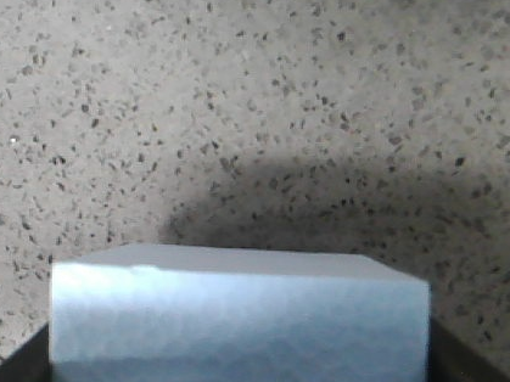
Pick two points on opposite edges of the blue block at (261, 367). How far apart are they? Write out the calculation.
Actual span: about 5.6 cm
Opposite edges: (54, 367), (425, 367)
Span in the image = 425 - 54 = 371 px
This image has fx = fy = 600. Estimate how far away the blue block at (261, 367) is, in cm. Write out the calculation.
Distance = focal length * actual span / span in the image = 600 * 5.6 / 371 = 9.1 cm
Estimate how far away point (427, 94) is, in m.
0.16
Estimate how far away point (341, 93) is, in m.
0.16
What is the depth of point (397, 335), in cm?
9.4
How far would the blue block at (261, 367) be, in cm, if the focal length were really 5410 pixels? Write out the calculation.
Distance = focal length * actual span / span in the image = 5410 * 5.6 / 371 = 81.7 cm
